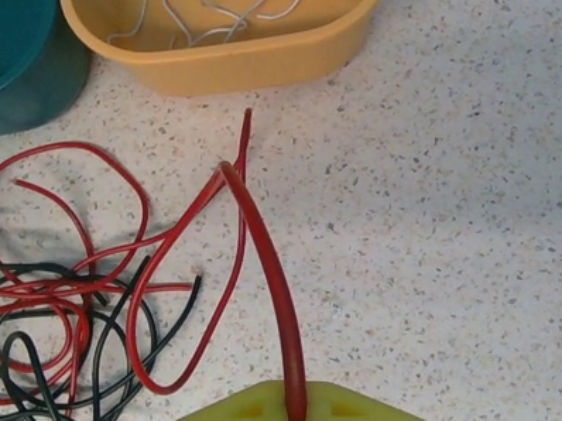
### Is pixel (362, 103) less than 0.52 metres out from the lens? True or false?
true

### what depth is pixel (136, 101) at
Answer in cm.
About 32.5 centimetres.

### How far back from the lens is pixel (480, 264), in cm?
Around 28.1 centimetres.

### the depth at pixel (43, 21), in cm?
26.6 centimetres, roughly.

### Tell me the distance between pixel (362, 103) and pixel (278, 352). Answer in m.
I get 0.143 metres.

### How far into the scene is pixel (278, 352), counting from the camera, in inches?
Estimated at 11.1 inches.

